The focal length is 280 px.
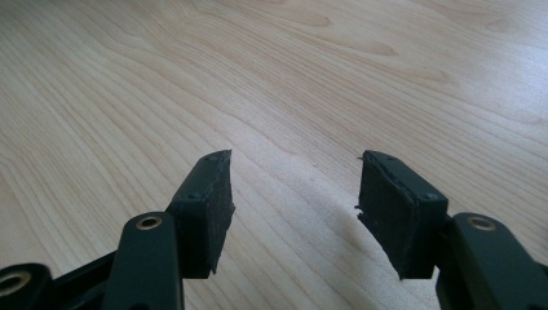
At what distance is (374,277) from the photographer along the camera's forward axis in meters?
0.117

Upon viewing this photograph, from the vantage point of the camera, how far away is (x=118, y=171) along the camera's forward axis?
155 millimetres

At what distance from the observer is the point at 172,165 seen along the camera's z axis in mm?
153

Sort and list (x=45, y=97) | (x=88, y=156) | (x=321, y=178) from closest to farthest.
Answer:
(x=321, y=178) → (x=88, y=156) → (x=45, y=97)

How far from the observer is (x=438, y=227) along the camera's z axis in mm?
69

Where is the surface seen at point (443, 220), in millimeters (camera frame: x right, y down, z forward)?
(42, 16, 69)

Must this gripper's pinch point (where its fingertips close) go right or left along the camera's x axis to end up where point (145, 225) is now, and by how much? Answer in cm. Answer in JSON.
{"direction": "left", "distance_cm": 3.9}

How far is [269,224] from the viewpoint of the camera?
0.433ft

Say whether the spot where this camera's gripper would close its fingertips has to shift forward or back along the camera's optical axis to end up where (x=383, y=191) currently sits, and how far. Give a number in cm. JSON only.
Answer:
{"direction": "back", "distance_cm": 2.9}

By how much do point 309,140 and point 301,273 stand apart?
67mm

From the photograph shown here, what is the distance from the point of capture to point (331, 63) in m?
0.176

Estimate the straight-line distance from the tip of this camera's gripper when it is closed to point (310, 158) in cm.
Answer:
3.5

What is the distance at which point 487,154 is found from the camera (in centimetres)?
13.7

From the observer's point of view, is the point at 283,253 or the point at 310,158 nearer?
the point at 283,253

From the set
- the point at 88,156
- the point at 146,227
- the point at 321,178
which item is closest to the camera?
the point at 146,227

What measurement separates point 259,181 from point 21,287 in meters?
0.100

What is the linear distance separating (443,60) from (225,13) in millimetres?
153

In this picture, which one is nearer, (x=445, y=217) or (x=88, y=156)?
(x=445, y=217)

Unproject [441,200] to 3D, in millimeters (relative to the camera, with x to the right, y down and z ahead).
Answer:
(40, 11, 67)

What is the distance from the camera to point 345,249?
123 mm

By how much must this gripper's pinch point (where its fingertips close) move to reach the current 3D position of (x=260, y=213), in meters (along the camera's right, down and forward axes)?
(-0.015, 0.022, 0.022)

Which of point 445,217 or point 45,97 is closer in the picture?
point 445,217

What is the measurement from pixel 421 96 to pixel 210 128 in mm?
121

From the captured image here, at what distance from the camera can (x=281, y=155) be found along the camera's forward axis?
149 mm

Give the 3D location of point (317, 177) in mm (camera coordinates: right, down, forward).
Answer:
(22, 11, 140)

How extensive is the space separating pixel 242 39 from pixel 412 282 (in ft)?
0.571

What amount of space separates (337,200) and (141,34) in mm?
188
